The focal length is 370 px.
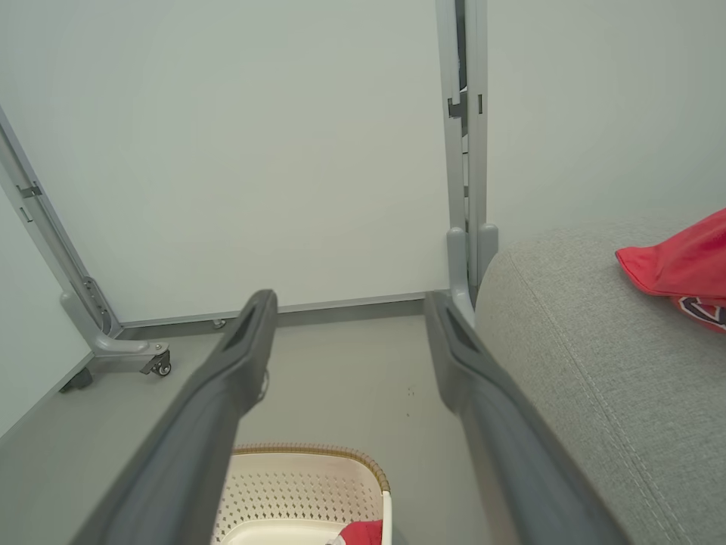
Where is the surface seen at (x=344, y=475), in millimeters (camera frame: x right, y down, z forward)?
(-25, 266, 484)

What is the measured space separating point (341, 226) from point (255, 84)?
1.109 feet

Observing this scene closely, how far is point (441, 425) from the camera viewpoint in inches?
25.98

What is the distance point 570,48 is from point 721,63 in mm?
265

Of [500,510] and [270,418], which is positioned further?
[270,418]

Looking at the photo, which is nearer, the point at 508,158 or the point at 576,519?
the point at 576,519

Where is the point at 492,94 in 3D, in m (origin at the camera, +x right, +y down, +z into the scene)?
(0.240, -0.330, 0.703)

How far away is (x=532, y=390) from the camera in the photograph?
35.1 cm

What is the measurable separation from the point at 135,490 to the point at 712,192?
1027 millimetres

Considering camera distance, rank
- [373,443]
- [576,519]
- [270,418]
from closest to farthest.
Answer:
[576,519]
[373,443]
[270,418]

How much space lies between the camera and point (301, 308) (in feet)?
3.13

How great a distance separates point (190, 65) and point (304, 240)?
42.2 cm

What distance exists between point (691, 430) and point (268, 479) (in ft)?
1.55

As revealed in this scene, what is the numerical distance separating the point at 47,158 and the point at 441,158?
0.89 metres

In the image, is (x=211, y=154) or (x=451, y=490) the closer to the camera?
(x=451, y=490)

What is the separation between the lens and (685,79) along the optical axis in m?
0.67

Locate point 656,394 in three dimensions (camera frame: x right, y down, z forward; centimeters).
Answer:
(20.3, 8.5, 26.6)

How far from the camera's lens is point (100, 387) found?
899mm

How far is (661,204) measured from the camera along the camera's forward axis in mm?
776

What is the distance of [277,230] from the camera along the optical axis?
85.3cm

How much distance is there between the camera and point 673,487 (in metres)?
0.22

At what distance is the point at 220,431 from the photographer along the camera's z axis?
0.229ft

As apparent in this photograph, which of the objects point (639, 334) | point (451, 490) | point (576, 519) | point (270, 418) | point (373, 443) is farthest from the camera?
point (270, 418)
